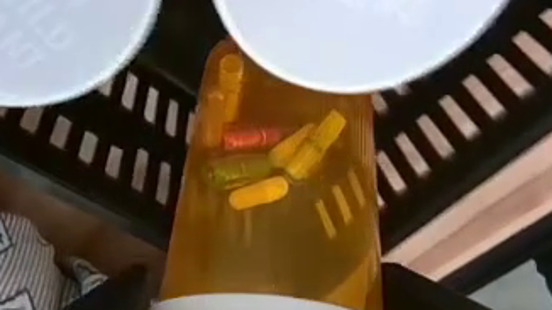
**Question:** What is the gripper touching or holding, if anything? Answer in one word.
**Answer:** Bottle

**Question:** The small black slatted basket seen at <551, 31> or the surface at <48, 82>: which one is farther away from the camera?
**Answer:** The small black slatted basket seen at <551, 31>.

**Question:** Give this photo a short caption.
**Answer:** Orange pill bottle close-up

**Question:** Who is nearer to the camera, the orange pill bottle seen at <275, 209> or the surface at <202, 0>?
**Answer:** The orange pill bottle seen at <275, 209>.

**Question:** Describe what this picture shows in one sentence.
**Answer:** A see-through orange pill bottle with a few colorful capsule-shaped pieces inside is seen up close, with black slatted surfaces behind it and two white rounded shapes at the top.

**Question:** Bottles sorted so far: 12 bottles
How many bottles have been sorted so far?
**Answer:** 12 bottles have been sorted so far.

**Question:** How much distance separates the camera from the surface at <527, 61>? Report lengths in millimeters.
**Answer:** 122 millimeters.

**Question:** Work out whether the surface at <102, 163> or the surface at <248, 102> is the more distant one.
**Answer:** The surface at <102, 163>.

